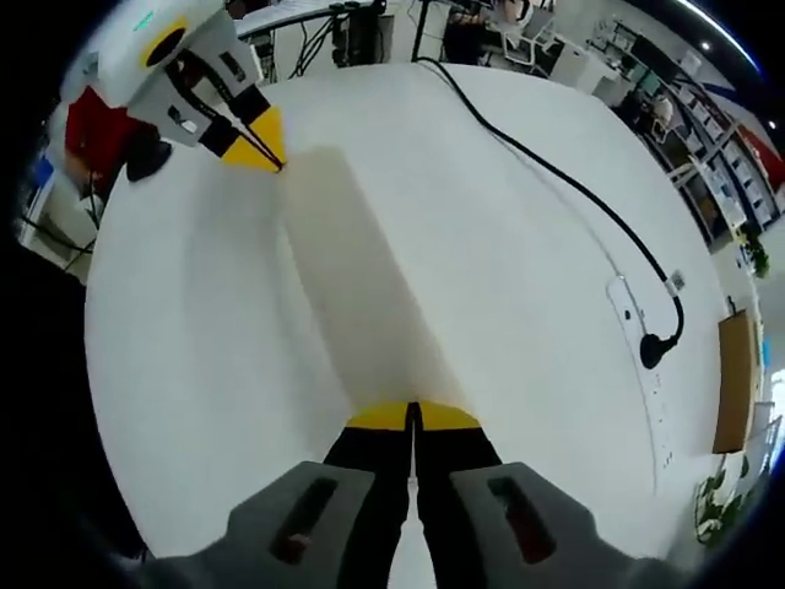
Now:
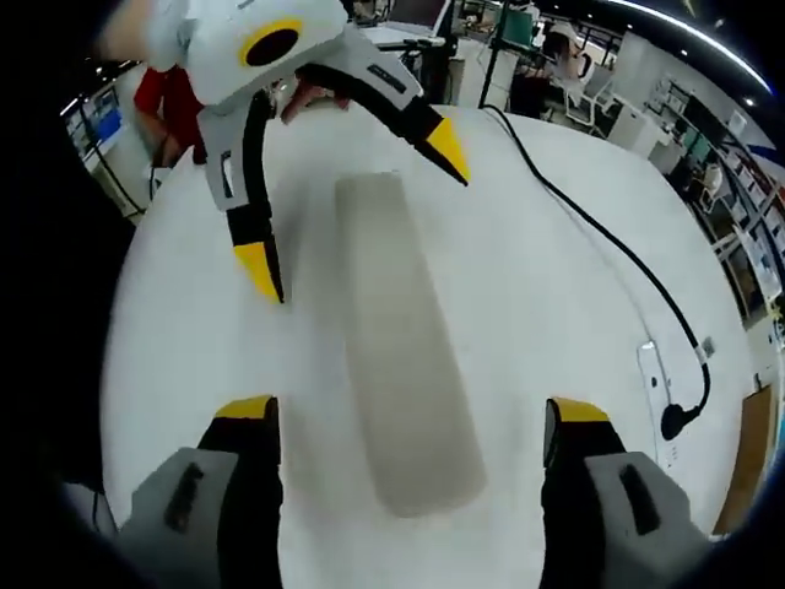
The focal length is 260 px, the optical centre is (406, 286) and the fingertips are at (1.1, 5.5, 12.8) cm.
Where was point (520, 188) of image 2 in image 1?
[466, 138]
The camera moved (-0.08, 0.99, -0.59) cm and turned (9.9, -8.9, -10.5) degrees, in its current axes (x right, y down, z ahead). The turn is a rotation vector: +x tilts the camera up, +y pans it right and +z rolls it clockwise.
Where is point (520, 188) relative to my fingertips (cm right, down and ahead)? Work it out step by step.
In image 1: (466, 138)
Lens distortion: too large to triangulate
Depth by eye ≈ 25.8 cm
Right of the camera ≈ 12.8 cm
Down from the camera ≈ -11.1 cm
From the fingertips = (right, down, depth) − fingertips = (12.8, -11.1, 25.8) − (1.1, 5.5, 12.8) = (11.7, -16.6, 13.0) cm
Between the fingers? no
